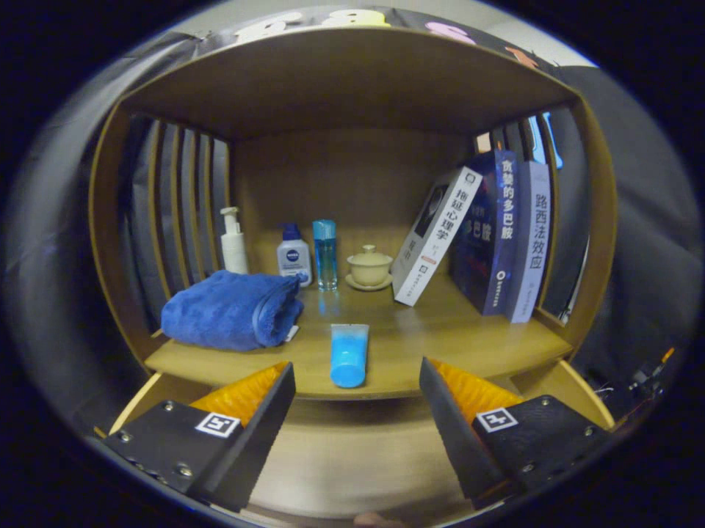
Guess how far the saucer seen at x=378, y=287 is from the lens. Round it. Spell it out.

Forty-one centimetres

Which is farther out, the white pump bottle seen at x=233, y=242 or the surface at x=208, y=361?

The white pump bottle seen at x=233, y=242

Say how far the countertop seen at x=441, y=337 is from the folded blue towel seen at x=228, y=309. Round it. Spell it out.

Twenty-five centimetres

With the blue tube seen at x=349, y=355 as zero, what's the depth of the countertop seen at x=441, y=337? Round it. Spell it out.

Seven centimetres

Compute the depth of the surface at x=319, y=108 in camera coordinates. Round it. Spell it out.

Thirty-two centimetres

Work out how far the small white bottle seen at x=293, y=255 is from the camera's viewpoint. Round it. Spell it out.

Forty-three centimetres

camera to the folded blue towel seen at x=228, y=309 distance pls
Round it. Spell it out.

Twenty-three centimetres

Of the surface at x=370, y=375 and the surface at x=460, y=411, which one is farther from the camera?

The surface at x=370, y=375

